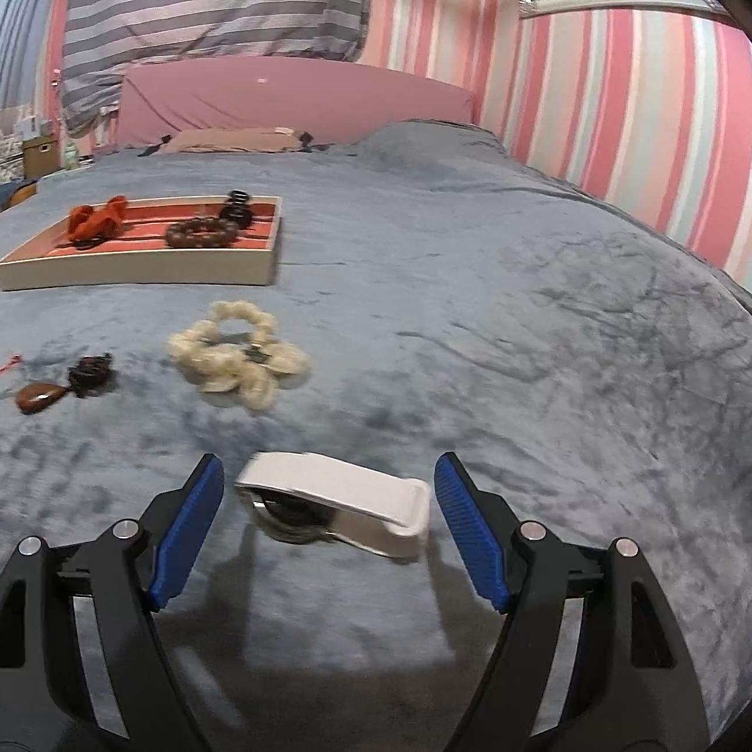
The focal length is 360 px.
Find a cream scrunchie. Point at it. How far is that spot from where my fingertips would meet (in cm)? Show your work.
Where the fingertips would meet: at (328, 466), depth: about 12.9 cm
Cream scrunchie: at (227, 367), depth: about 19.5 cm
Ahead = object depth - fingertip depth = 19.5 - 12.9 = 6.6 cm
Right of the fingertips: about -5.6 cm
Down from the fingertips: about -3.7 cm
Straight-line distance = sqrt(ahead^2 + right^2 + down^2) = sqrt(6.6^2 + (-5.6)^2 + (-3.7)^2) = 9.4 cm
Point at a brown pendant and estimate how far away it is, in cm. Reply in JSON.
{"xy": [37, 395], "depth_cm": 17.0}
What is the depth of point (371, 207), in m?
0.621
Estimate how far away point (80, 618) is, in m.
0.092
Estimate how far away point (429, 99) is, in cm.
151.3
